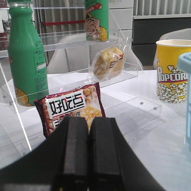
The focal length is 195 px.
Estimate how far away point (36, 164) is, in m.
0.068
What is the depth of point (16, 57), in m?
0.351
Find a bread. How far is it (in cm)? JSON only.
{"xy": [109, 62], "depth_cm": 46.8}
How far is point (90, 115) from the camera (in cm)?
39.9
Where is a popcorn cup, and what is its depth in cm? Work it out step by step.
Position in the image: (172, 70)
Opposite edges: (175, 102), (178, 39)
Size in the image = sqrt((178 - 175)^2 + (102 - 39)^2) = 63 px
Real size: about 19.4 cm
Depth = focal length * real size / size in the image = 195 * 19.4 / 63 = 60.0 cm
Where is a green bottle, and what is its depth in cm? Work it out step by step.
Position in the image: (27, 56)
Opposite edges: (8, 55), (44, 48)
Size in the image = sqrt((44 - 8)^2 + (55 - 48)^2) = 37 px
Real size: about 6.5 cm
Depth = focal length * real size / size in the image = 195 * 6.5 / 37 = 34.3 cm
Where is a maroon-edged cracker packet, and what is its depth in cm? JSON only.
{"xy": [71, 107], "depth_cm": 37.3}
